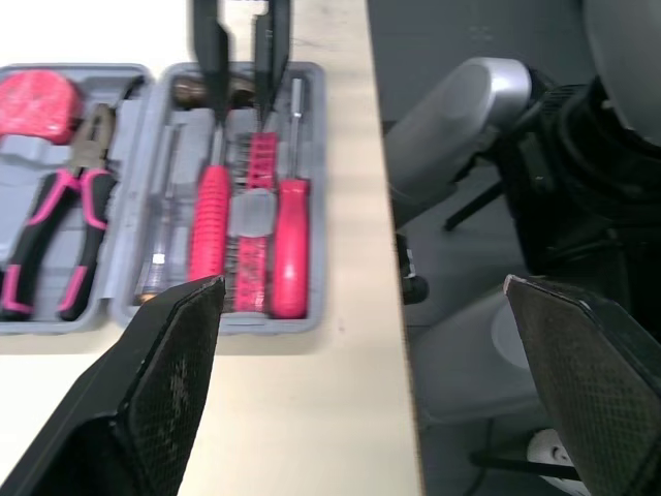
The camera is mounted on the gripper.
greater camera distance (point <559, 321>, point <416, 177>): Point <416, 177>.
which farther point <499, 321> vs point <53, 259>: Point <499, 321>.
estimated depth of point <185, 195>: 0.26 m.
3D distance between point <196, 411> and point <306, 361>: 0.16 m.
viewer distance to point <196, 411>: 0.08 m.
